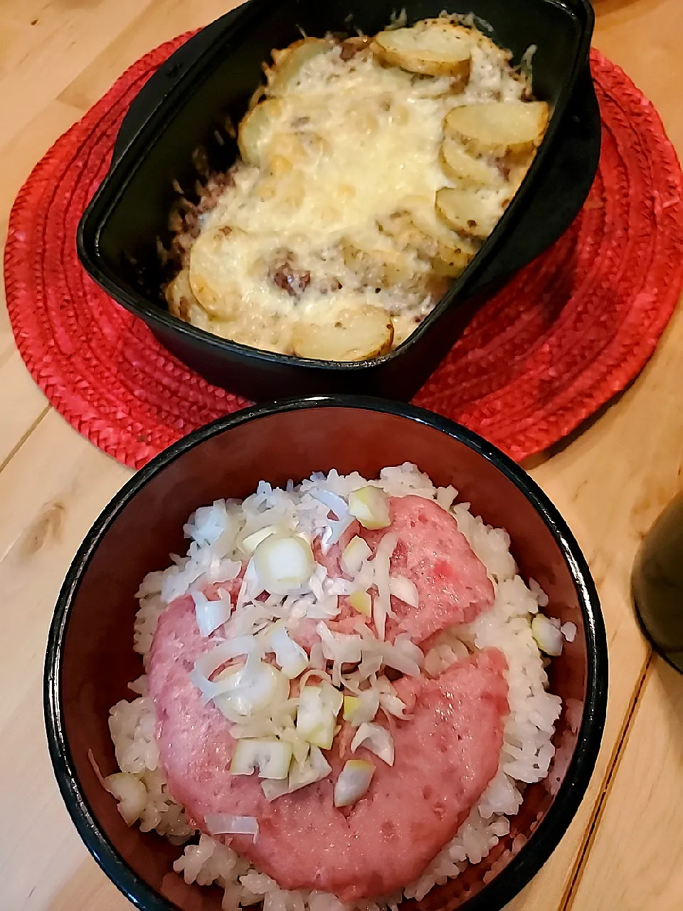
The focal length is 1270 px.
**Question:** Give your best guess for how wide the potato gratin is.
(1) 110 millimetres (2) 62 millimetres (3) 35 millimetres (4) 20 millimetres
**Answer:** (1)

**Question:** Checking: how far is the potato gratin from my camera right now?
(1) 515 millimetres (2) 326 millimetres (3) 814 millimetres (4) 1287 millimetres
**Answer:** (1)

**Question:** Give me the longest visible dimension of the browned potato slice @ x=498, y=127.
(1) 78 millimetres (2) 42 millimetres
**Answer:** (2)

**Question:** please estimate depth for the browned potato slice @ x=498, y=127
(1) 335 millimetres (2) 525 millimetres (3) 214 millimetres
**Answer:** (2)

